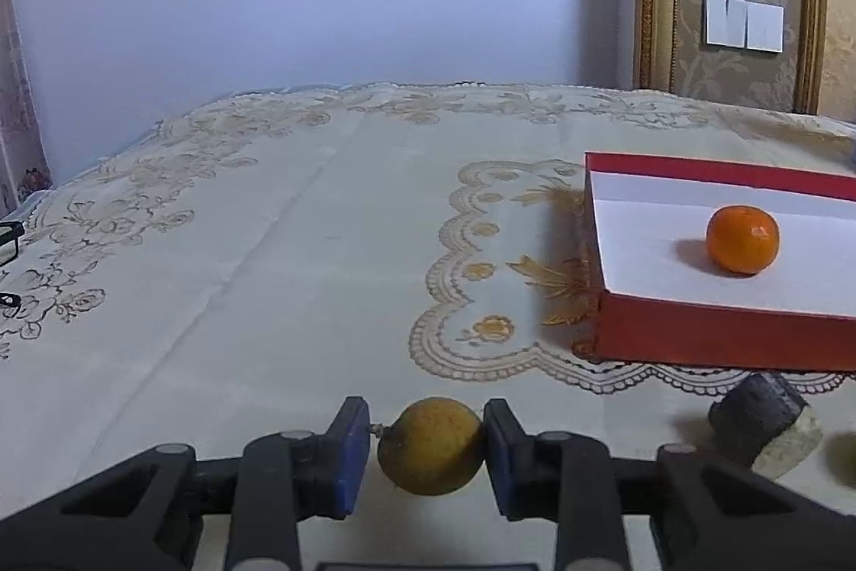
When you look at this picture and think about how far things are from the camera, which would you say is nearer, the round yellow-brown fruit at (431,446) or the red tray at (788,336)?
The round yellow-brown fruit
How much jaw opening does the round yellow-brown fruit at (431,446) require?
Approximately 2.6 cm
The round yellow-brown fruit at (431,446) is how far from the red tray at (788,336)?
Approximately 17.8 cm
